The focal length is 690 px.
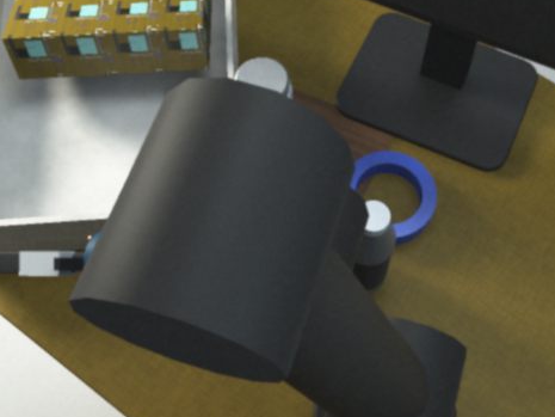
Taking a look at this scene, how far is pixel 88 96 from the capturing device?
2.835 ft

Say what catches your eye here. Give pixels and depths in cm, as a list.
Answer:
- box (111, 13): 79.9 cm

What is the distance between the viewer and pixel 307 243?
320mm

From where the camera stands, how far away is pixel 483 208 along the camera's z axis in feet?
2.56

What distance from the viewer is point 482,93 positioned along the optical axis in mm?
832

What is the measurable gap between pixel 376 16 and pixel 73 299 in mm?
693

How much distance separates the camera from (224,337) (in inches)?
11.25

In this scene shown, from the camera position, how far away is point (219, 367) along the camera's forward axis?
356 millimetres

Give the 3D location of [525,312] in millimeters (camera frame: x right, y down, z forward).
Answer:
(269, 113, 726)

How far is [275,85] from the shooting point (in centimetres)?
71.6

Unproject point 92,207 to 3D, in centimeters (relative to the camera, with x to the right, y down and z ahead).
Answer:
(-20.6, -0.1, 80.1)

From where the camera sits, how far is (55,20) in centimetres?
79.5
